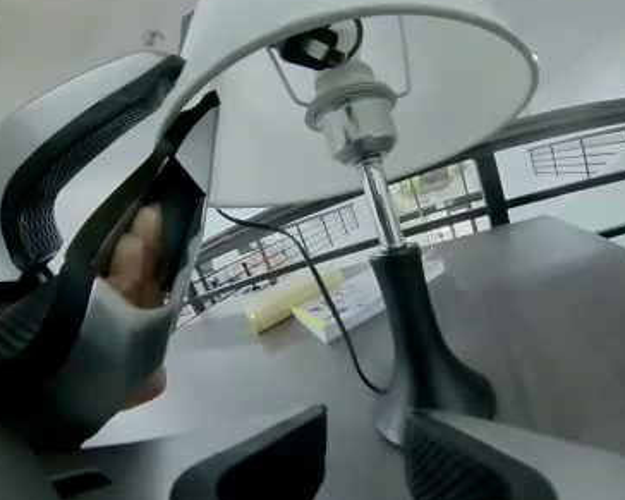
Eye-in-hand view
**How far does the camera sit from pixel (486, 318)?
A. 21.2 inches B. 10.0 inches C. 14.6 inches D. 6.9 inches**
B

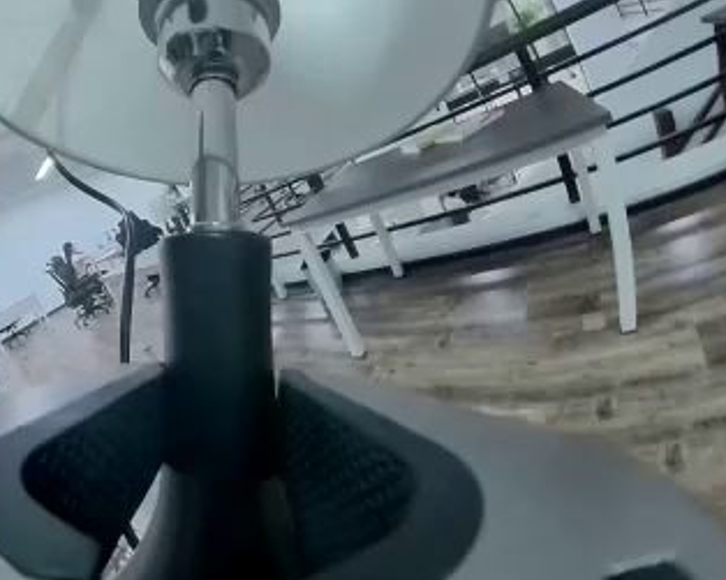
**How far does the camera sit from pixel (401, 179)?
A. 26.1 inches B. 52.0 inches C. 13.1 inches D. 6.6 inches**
B

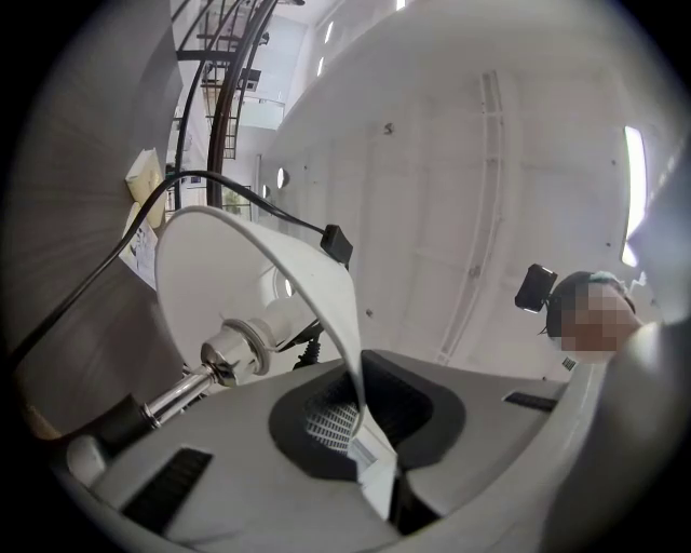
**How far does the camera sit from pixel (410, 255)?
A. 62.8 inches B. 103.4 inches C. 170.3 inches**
B

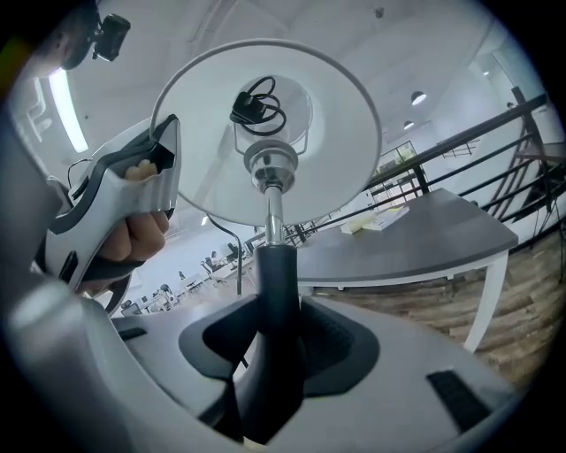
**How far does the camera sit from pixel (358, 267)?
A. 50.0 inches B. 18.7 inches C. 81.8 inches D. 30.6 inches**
B

